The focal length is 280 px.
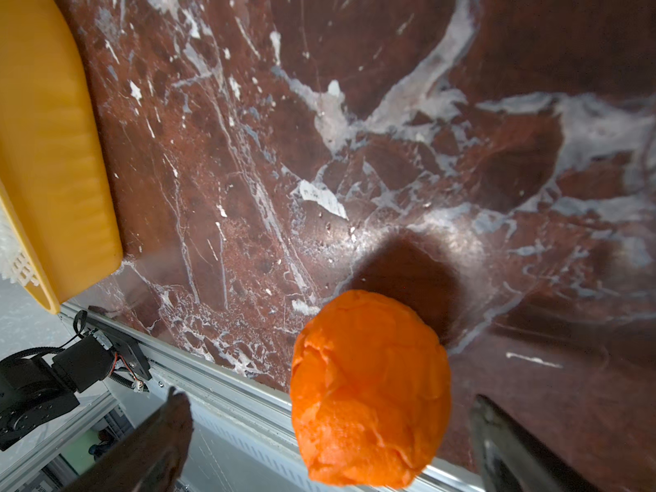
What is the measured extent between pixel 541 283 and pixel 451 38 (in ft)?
0.264

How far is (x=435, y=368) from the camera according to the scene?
0.097 m

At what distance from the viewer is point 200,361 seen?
293 millimetres

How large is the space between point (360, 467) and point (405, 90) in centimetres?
11.5

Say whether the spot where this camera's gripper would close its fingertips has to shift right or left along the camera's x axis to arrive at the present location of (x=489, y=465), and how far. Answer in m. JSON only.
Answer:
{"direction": "right", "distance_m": 0.048}

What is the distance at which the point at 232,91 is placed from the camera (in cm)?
12.9

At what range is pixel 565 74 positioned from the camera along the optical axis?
0.240 feet

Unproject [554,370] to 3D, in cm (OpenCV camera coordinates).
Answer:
(8.8, 4.5, 10.7)

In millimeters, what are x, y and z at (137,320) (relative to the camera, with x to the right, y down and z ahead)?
(-238, 86, 345)

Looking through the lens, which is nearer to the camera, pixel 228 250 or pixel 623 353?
pixel 623 353

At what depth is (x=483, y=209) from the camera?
0.316ft

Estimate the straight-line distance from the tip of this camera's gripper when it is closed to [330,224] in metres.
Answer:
0.071

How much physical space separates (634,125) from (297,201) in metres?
0.115

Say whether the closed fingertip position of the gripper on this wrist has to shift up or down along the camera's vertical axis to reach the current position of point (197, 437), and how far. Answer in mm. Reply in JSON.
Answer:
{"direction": "down", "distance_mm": 223}

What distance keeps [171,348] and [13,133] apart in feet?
0.786

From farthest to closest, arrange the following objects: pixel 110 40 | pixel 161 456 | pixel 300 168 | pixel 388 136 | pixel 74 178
pixel 74 178, pixel 110 40, pixel 300 168, pixel 388 136, pixel 161 456

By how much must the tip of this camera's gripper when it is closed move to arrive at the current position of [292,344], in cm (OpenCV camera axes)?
(-2.5, 1.2, 9.6)

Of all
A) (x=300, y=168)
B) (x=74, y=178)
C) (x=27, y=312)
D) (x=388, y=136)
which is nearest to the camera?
(x=388, y=136)

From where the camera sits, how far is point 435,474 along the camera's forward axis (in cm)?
16.9

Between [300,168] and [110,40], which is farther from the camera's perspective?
[110,40]

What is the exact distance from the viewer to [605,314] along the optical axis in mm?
91

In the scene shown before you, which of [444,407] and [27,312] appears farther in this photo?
[27,312]

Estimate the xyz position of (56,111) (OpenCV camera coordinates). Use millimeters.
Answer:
(-167, -77, 170)

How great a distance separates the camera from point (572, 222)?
0.085 m

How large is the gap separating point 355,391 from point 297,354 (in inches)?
1.19

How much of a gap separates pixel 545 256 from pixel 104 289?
0.457 meters

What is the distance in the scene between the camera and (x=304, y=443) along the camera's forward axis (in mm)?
97
